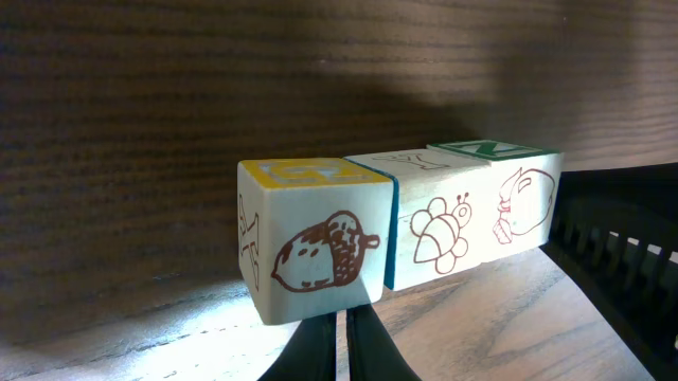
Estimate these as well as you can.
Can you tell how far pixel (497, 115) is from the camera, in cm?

12.6cm.

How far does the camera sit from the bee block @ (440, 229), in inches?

3.3in.

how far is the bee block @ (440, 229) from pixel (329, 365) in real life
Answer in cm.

3.9cm.

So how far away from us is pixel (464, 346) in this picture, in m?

0.155m.

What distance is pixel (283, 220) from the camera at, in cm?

6.6cm.

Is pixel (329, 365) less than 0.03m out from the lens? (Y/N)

N.

